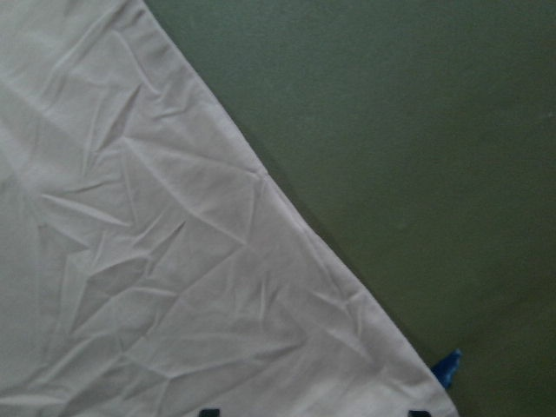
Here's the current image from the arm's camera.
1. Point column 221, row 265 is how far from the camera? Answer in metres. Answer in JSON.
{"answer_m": 0.195}
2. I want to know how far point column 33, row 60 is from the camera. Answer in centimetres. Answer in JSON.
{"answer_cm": 22.2}
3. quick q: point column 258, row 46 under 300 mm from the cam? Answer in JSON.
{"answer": true}
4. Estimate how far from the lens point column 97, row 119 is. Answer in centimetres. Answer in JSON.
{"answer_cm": 21.2}
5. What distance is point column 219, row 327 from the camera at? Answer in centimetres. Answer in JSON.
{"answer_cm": 19.4}
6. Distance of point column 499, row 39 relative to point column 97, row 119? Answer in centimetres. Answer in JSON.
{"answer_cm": 19.6}
